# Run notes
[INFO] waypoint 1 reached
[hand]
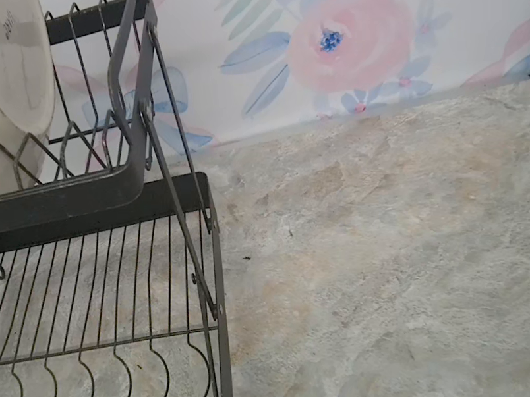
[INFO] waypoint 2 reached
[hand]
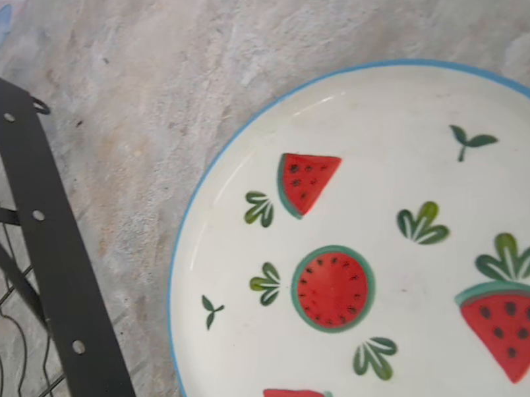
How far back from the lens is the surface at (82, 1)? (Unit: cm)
39.6
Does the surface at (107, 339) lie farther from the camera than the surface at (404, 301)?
yes
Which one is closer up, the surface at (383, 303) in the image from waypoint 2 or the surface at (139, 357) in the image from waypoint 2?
surface at (383, 303) in the image from waypoint 2
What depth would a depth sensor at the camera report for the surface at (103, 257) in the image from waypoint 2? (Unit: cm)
31.8
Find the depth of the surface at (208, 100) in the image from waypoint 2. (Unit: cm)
30.1
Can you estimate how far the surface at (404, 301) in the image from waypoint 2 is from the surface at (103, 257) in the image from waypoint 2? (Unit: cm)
21.3
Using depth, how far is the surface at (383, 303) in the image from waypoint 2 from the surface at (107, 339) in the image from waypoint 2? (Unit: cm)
16.4
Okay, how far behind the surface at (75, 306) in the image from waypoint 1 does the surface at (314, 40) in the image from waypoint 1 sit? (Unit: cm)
15.1
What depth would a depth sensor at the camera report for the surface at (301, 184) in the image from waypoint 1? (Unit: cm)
53.4
